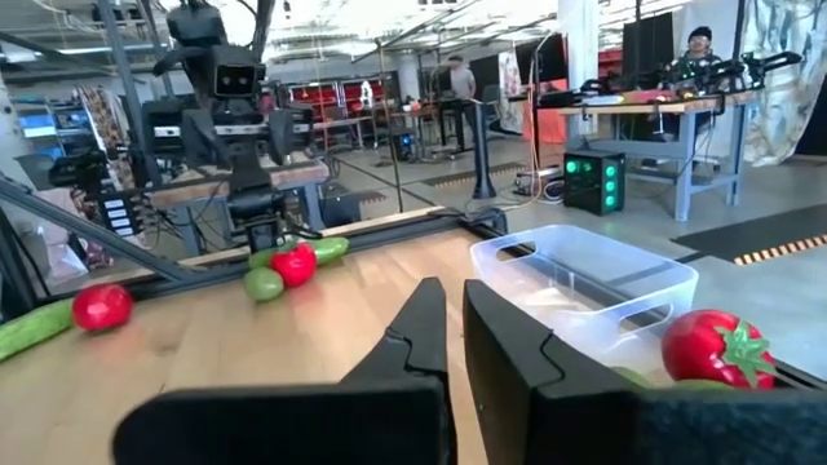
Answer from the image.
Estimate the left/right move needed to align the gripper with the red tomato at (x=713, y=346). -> Right 0.209 m
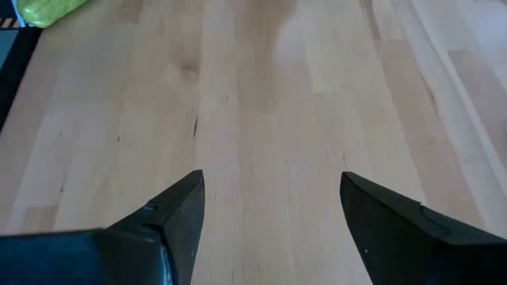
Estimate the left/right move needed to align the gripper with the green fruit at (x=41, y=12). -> Left 0.305 m
